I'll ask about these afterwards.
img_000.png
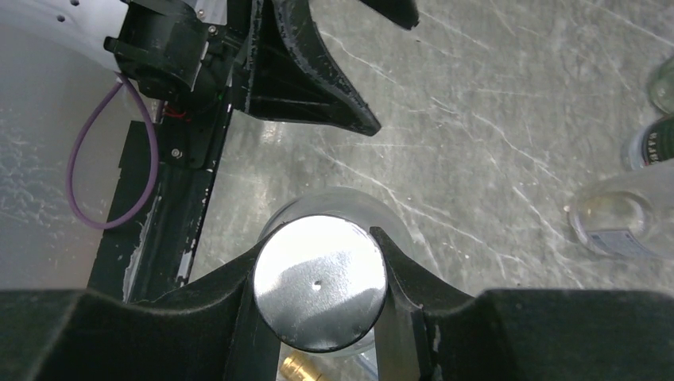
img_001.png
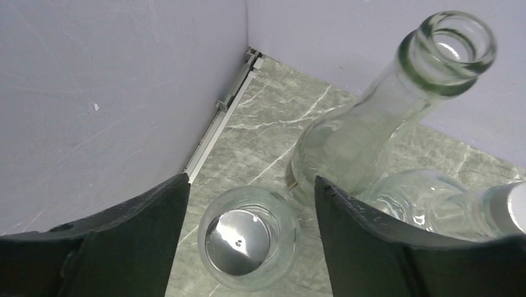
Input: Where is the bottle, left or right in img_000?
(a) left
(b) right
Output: b
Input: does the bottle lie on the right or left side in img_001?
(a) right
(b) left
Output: a
